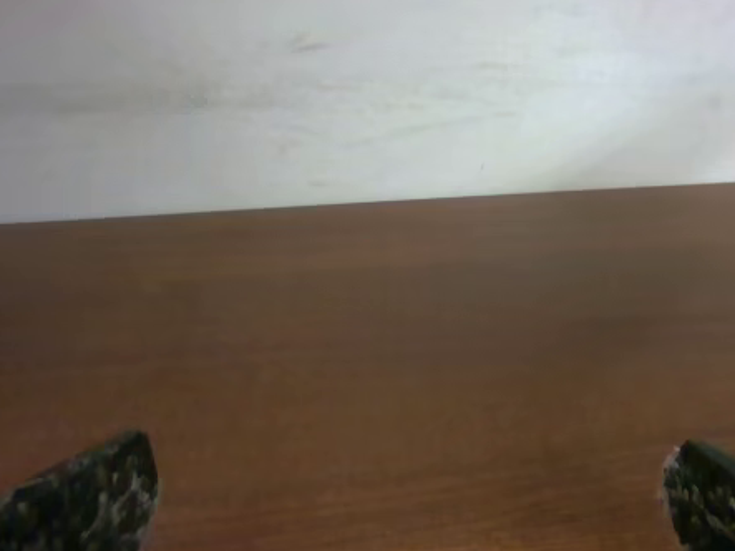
- need distance point <717, 341> to the white wall @ <423, 73>
- 37.9cm
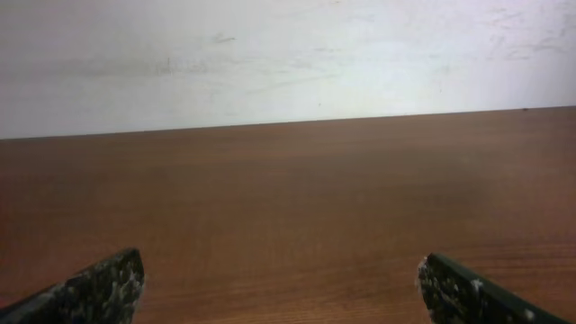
- need distance point <173, 167> to the white wall @ <288, 54>
- 30.1cm
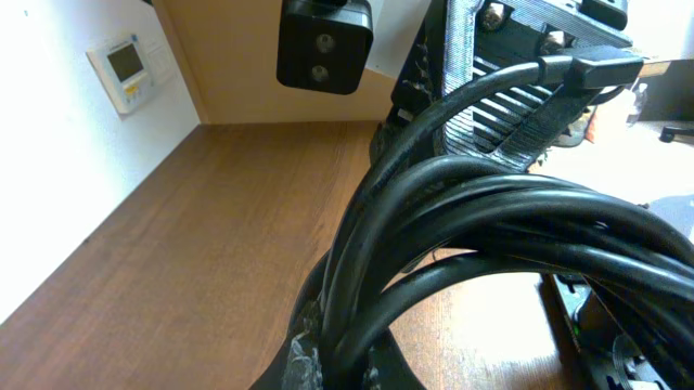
- need distance point <52, 124> to point <283, 225>
- 40.6cm
